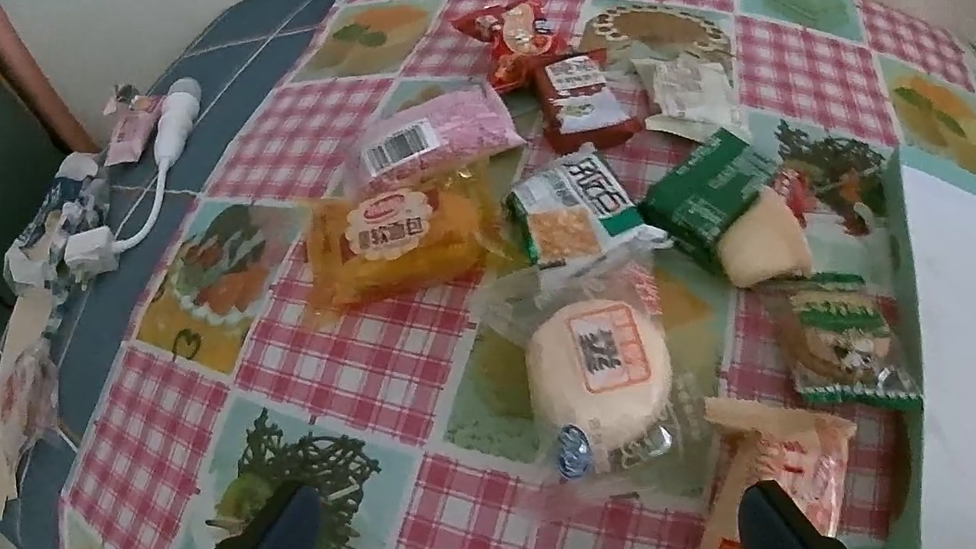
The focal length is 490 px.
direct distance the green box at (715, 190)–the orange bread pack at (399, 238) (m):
0.150
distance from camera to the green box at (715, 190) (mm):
217
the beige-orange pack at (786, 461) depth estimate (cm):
14.9
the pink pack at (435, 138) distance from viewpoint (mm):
244
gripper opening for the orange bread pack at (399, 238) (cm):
4.8
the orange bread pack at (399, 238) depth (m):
0.212
